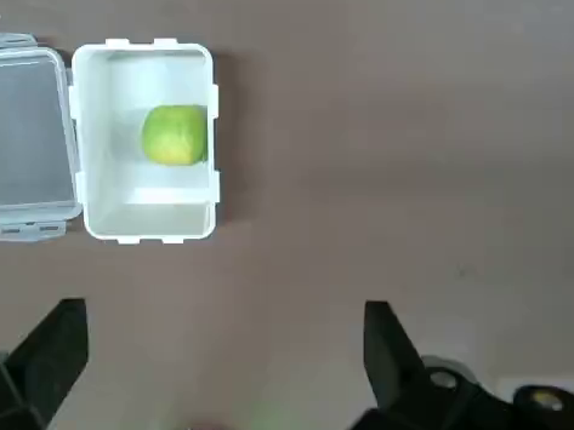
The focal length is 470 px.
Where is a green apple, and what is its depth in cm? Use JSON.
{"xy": [175, 133], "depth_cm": 53.2}
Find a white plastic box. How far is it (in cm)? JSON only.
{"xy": [145, 221], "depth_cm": 58.2}
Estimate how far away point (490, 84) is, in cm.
61.1
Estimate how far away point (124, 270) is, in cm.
65.5
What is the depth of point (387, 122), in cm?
61.9
